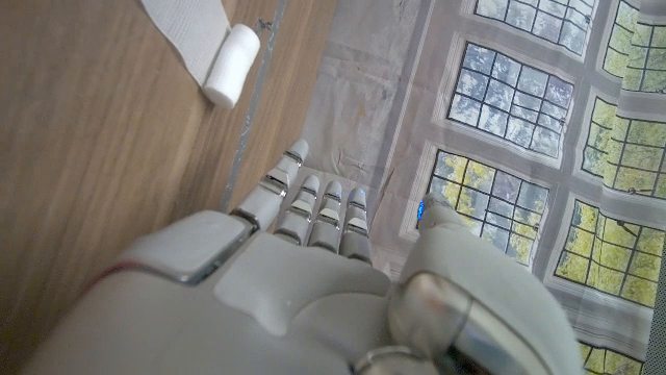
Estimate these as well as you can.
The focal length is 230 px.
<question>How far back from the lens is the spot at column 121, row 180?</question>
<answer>11.9 centimetres</answer>
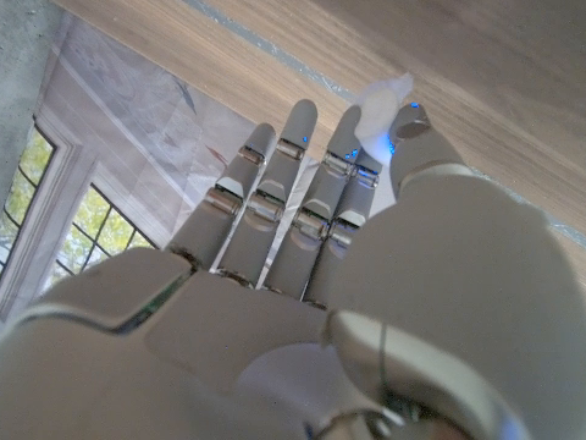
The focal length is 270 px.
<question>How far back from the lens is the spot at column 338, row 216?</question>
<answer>12.2 centimetres</answer>
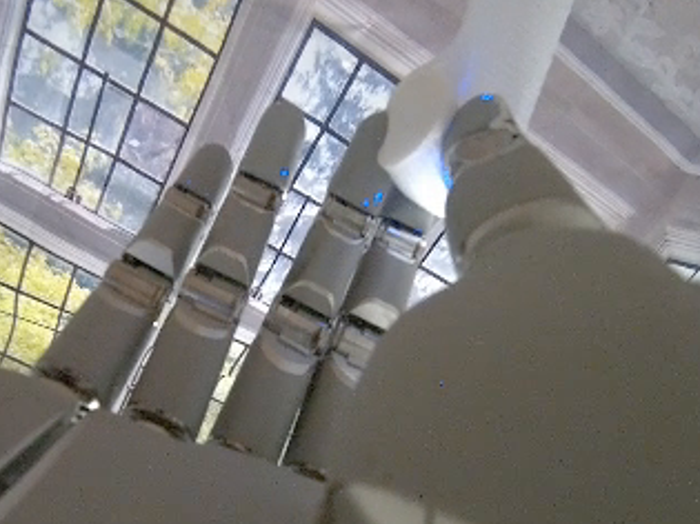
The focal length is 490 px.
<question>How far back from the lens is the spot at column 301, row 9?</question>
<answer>47.8 centimetres</answer>
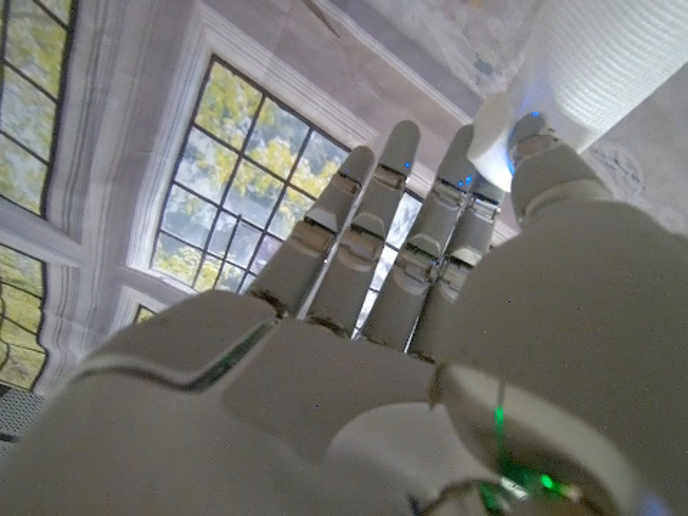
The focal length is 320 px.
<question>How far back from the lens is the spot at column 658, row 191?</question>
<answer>36.6 centimetres</answer>
